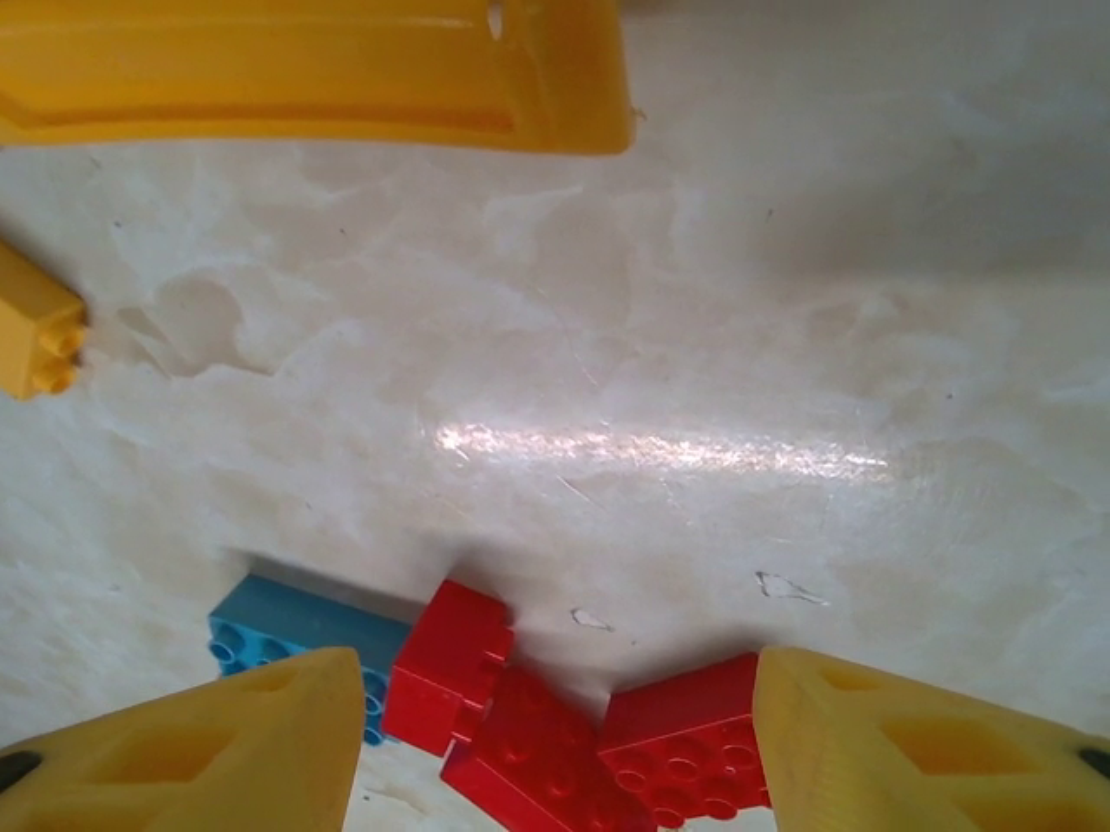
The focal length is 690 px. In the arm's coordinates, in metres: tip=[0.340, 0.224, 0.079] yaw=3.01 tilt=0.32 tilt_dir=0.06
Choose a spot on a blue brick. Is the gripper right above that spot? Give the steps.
Blue brick: at (267, 623)
Where the gripper would land: (653, 435)
Error right in the image ≈ -0.109 m
Error up in the image ≈ -0.075 m
Image right, in the arm's axes = (cos(yaw), sin(yaw)) = (cos(3.01), sin(3.01)) = (-0.991, 0.131)
Image up, in the arm's axes = (-sin(yaw), cos(yaw)) = (-0.131, -0.991)
Move = error right * image right + error up * image up = -0.109 * (-0.991, 0.131) + (-0.075) * (-0.131, -0.991) = (0.118, 0.060) m
Target = tip + move = (0.340, 0.224) + (0.118, 0.060) = (0.458, 0.284) m
Distance to move = sqrt(0.118^2 + 0.060^2) = 0.132 m
Lined up (within 0.02 m)? 0.132 >= 0.02, so no
